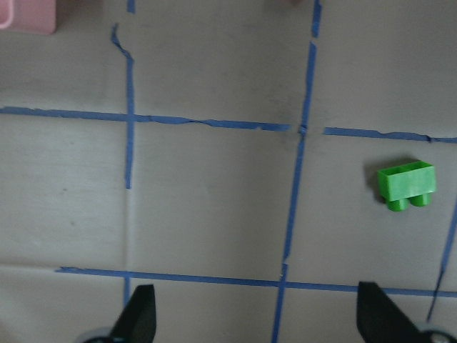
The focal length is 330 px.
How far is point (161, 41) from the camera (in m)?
0.43
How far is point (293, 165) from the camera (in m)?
0.47
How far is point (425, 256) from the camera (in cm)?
49.9
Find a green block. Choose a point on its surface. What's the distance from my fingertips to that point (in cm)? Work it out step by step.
Where the fingertips would meet: pixel (255, 293), depth ≈ 16.0 cm
Green block: pixel (411, 181), depth ≈ 44.0 cm
Forward = object depth - fingertip depth = 44.0 - 16.0 = 28.0 cm
Right of the fingertips ≈ 22.8 cm
Down from the fingertips ≈ -4.3 cm
Straight-line distance = √(forward² + right² + down²) = √(28.0² + 22.8² + (-4.3)²) = 36.4 cm
